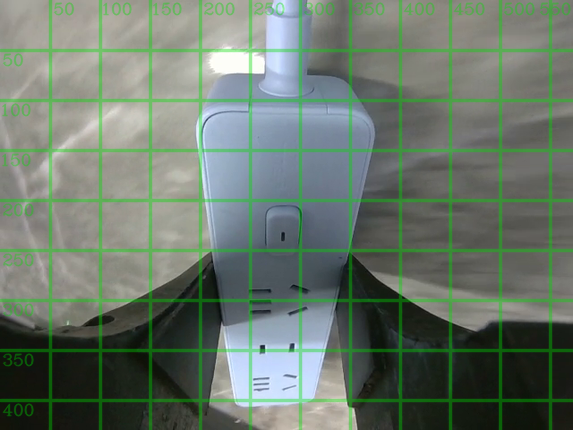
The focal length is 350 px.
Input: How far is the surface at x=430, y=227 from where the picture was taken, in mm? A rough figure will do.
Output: 125 mm or so.
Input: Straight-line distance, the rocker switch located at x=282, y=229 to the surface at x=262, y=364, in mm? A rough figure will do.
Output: Estimated: 85 mm.
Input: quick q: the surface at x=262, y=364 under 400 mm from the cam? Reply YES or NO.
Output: YES
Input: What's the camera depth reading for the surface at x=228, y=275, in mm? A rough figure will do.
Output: The depth is 116 mm.
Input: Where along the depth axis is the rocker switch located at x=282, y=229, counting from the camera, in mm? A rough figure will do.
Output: Depth: 103 mm.
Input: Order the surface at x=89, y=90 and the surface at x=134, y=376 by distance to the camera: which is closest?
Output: The surface at x=134, y=376 is nearer the lens.
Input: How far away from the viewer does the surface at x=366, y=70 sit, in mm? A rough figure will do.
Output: Somewhere near 101 mm.
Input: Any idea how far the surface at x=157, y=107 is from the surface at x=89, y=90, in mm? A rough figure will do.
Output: Straight line: 33 mm.
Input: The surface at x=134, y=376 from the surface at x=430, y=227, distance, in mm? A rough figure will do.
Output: About 103 mm apart.
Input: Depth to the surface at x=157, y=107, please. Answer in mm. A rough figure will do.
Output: The surface at x=157, y=107 sits about 138 mm away.
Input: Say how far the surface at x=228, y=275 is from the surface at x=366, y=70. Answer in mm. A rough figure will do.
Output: Roughly 77 mm in a straight line.
